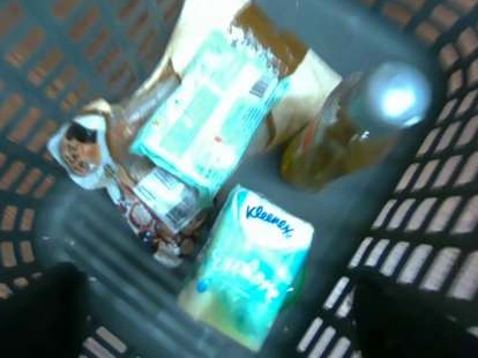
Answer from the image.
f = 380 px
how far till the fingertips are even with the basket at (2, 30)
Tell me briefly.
12.3 cm or so.
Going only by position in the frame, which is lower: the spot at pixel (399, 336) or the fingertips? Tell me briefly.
The spot at pixel (399, 336) is lower in the frame.
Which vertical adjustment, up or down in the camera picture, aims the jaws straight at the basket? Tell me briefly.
Shift up, then it points at the basket.
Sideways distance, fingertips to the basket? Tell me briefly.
Roughly 10.5 cm left.
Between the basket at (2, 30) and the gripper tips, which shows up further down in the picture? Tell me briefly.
The gripper tips are further down in the picture.
